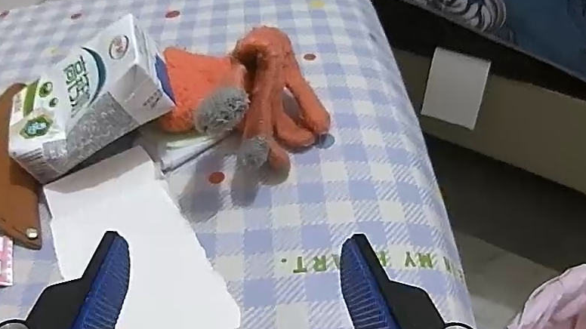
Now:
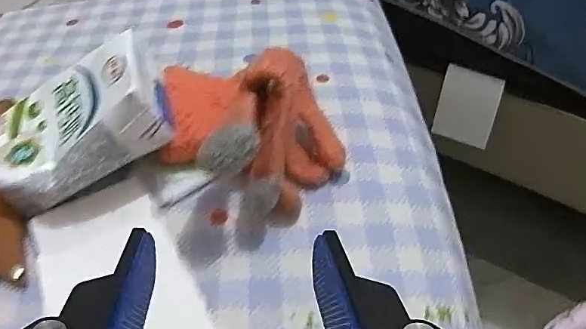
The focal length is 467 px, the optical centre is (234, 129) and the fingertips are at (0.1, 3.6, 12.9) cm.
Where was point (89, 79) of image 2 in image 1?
[95, 58]
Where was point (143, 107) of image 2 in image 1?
[146, 77]
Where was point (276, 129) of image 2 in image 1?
[263, 95]
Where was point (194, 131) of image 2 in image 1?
[191, 103]
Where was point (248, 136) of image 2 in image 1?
[238, 97]
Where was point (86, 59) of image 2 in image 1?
[91, 42]
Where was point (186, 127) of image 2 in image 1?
[183, 99]
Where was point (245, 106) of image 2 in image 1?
[235, 75]
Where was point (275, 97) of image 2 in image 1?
[262, 68]
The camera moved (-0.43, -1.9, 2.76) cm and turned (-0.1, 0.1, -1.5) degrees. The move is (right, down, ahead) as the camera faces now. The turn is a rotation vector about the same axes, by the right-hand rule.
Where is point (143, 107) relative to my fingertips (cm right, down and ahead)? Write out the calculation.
In image 1: (146, 77)
Lens distortion: small
Corrected for the turn = (146, 77) rotated by (0.1, -0.1, 1.5) degrees = (147, 74)
Parallax in y = 74 - 107 = -33 px
Pixels from centre = 74 - 129 = -55 px
Depth = (focal length · move down - pixels from centre · move ahead) / parallax = (467 · (-1.9) - (-55) · 2.76) / (-33) = (-887.3 - (-151.8)) / (-33) = -735.5 / (-33) = 22.3 cm
Right of the camera = (x - centre x) · depth / focal length = (143 - 234) · 22.3 / 467 = -4.3 cm
Down from the camera = (y - centre y) · depth / focal length = (107 - 129) · 22.3 / 467 = -1.1 cm
Offset = (right, down, depth) - fingertips = (-4.3, -1.1, 22.3) - (0.1, 3.6, 12.9) = (-4.4, -4.7, 9.4) cm
Is that point where the fingertips would close? no
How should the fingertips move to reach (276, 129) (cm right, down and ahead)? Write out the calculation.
In image 1: (263, 95)
Lens distortion: small
Corrected for the turn = (263, 95) rotated by (0.1, -0.1, 1.5) degrees = (263, 95)
Parallax in y = 95 - 129 = -34 px
Pixels from centre = 95 - 129 = -34 px
Depth = (focal length · move down - pixels from centre · move ahead) / parallax = (467 · (-1.9) - (-34) · 2.76) / (-34) = (-887.3 - (-93.84)) / (-34) = -793.46 / (-34) = 23.3 cm
Right of the camera = (x - centre x) · depth / focal length = (276 - 234) · 23.3 / 467 = 2.1 cm
Down from the camera = (y - centre y) · depth / focal length = (129 - 129) · 23.3 / 467 = 0.0 cm
Offset = (right, down, depth) - fingertips = (2.1, 0.0, 23.3) - (0.1, 3.6, 12.9) = (2.0, -3.6, 10.4) cm
Is that point where the fingertips would close? no
